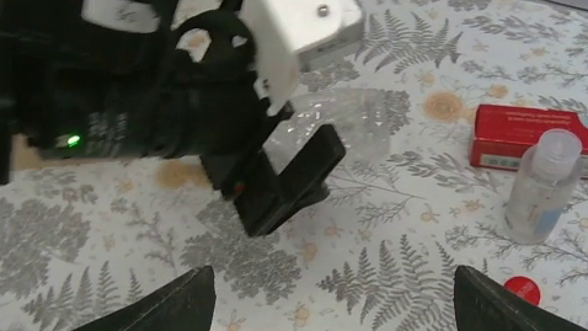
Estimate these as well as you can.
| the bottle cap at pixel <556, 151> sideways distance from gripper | Right by 0.144 metres |
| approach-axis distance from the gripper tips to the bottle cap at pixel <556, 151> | 0.154 metres |
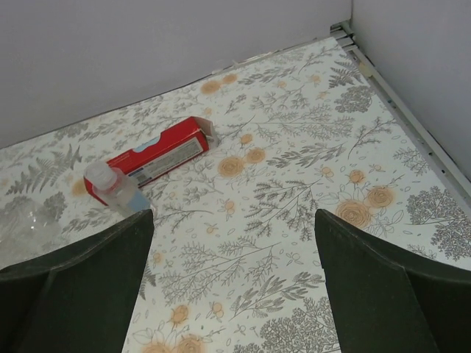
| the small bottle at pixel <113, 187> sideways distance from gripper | Left by 0.143 metres |
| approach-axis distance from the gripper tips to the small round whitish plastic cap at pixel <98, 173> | 0.135 metres |
